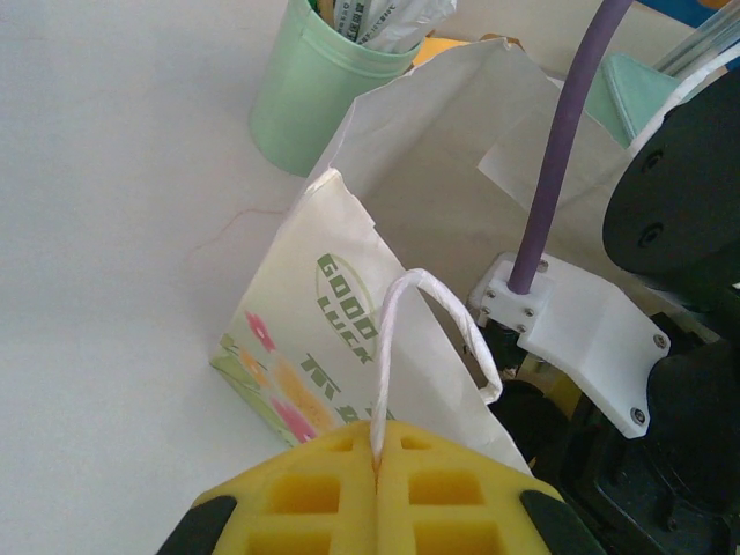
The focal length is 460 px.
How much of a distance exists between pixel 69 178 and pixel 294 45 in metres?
0.198

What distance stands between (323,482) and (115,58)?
456 mm

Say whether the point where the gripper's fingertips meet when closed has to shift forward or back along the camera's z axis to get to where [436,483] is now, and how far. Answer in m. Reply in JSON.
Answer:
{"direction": "back", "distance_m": 0.022}

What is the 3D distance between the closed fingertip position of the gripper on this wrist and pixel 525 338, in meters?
0.092

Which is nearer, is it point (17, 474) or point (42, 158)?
point (17, 474)

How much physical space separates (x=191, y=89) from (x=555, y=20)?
0.555 meters

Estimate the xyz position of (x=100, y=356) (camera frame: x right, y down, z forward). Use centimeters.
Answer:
(-18.4, 5.4, 30.7)

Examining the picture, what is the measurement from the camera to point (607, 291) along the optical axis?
0.181 metres

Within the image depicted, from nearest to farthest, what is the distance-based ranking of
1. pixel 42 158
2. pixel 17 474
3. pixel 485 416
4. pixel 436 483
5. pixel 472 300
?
pixel 436 483
pixel 485 416
pixel 472 300
pixel 17 474
pixel 42 158

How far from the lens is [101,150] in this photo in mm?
363

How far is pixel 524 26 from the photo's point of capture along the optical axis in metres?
0.679

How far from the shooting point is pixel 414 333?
129mm

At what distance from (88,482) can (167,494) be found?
47mm

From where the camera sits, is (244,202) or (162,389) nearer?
(162,389)

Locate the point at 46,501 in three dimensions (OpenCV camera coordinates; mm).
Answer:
(-192, 133, 267)

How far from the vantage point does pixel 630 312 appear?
0.181m

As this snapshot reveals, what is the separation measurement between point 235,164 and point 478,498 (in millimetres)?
395

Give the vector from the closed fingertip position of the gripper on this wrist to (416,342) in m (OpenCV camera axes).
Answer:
(0.011, -0.016, 0.036)

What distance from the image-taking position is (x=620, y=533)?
0.156 meters

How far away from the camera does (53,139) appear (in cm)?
35.0

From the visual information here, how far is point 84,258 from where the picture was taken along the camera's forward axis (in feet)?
1.071

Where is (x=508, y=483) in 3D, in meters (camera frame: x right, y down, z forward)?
(0.020, 0.030, 0.066)

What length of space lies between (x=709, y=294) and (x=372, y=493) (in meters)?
0.080

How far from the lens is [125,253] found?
1.116ft

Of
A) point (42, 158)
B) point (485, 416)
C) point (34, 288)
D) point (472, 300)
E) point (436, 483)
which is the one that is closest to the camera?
point (436, 483)

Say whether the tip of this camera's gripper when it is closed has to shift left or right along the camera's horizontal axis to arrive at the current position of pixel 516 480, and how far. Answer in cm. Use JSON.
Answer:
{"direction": "right", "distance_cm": 2.0}

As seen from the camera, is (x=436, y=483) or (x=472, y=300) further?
(x=472, y=300)
